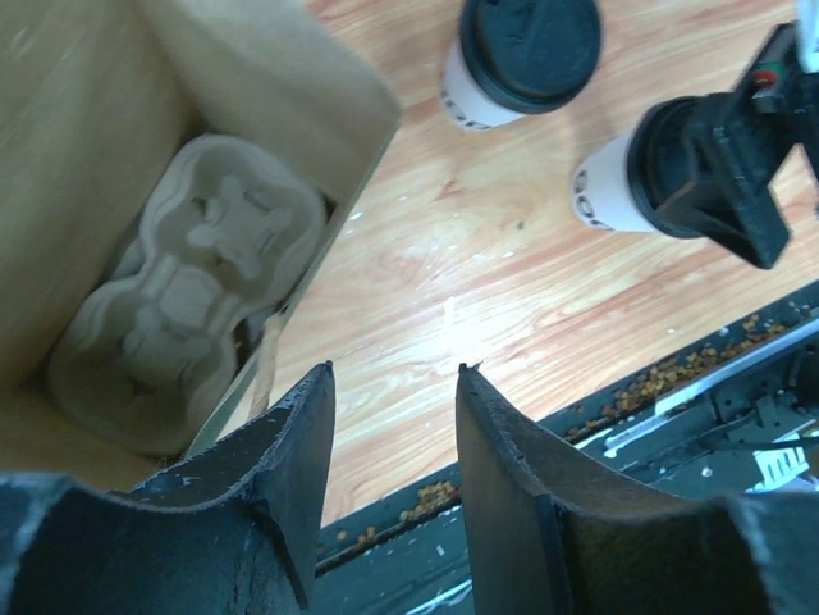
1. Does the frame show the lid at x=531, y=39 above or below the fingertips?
Above.
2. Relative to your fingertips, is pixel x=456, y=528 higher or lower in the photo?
Lower.
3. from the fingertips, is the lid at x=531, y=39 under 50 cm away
Yes.
